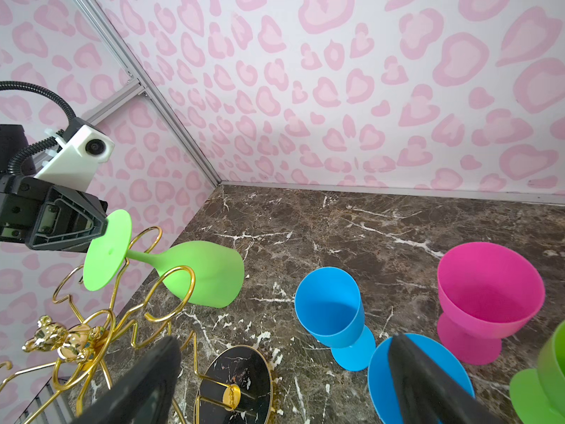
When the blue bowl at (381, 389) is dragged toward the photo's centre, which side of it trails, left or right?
Right.
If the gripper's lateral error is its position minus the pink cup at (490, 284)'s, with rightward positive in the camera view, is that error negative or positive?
Negative.
